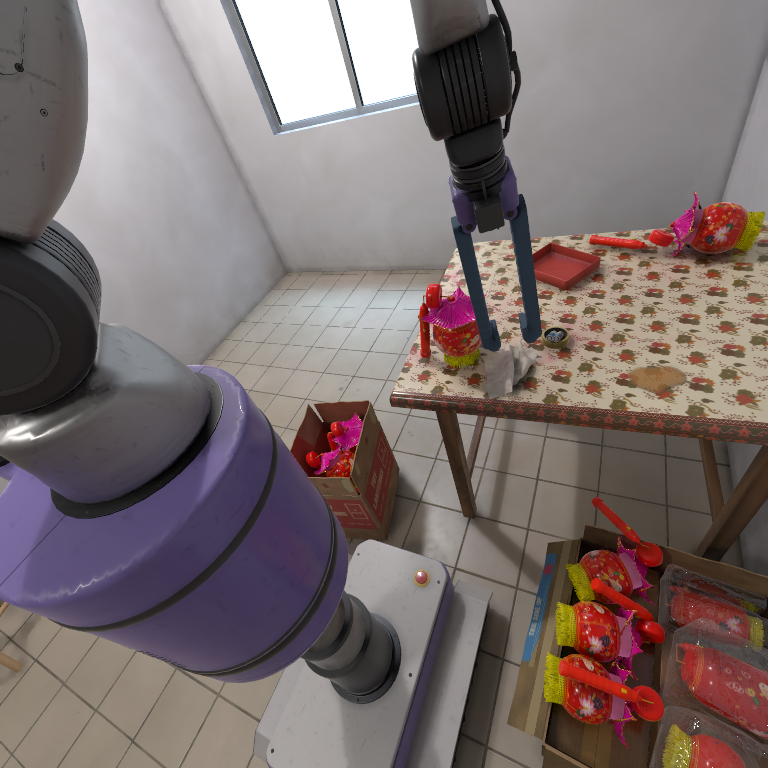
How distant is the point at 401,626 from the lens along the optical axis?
106.2 centimetres

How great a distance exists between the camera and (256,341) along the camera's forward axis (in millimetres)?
2693

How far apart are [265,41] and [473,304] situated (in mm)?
2447

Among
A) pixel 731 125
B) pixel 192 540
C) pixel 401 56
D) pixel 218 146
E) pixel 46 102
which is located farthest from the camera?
pixel 218 146

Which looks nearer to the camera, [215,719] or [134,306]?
[215,719]

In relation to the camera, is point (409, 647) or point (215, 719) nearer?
point (409, 647)

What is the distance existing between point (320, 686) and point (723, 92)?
2.51m

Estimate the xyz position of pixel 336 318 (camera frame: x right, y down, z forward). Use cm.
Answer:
(-30.9, -42.6, 263.3)

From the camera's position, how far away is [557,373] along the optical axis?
841 millimetres

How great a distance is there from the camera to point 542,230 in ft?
7.47

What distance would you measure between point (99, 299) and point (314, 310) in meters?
2.45

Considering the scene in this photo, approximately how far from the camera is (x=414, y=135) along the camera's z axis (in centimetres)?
217.5

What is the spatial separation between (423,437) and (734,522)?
1047mm

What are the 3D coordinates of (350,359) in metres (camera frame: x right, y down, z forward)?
(-0.190, -0.139, 2.295)

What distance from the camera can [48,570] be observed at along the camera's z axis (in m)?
0.35

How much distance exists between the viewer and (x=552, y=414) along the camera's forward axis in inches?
30.86

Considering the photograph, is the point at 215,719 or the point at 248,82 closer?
the point at 215,719

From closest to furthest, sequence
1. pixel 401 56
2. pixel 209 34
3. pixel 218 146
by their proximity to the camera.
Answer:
pixel 401 56 < pixel 209 34 < pixel 218 146

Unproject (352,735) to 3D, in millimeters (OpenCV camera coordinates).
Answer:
(-72, 808, 931)

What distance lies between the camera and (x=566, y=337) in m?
0.88

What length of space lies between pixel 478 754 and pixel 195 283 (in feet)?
8.64

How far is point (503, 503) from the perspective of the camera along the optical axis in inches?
57.93

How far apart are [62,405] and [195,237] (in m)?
2.56
